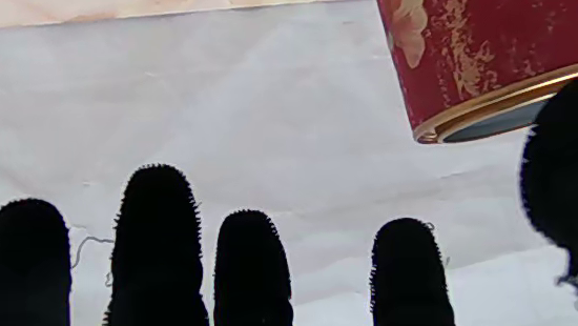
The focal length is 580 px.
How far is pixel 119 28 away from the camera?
0.41 metres

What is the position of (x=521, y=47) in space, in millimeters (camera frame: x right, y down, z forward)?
(69, -34, 182)

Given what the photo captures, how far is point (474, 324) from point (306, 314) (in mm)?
152

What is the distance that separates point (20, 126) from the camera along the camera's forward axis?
36.4cm

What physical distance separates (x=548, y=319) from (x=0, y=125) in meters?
0.46

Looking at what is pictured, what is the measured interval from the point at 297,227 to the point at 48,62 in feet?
0.69

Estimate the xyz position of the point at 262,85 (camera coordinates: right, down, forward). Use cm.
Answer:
(-2.3, -6.2, 46.6)

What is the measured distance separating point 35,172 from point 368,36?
31.5 centimetres

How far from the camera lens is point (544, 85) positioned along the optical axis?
7.08 inches

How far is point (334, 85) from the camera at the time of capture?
0.50 m

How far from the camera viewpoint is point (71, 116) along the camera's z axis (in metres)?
0.38

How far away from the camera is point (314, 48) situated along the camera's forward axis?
0.50 metres

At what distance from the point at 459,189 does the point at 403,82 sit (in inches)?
12.45

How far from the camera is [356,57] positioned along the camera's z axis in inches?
20.53

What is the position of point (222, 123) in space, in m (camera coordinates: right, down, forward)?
(-0.052, -0.030, 0.437)

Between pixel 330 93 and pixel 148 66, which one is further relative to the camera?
pixel 330 93

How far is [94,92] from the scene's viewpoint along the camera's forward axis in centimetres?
39.3

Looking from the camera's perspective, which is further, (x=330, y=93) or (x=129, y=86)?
(x=330, y=93)

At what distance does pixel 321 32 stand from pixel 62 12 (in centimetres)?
22.2

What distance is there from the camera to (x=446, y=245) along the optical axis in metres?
0.48
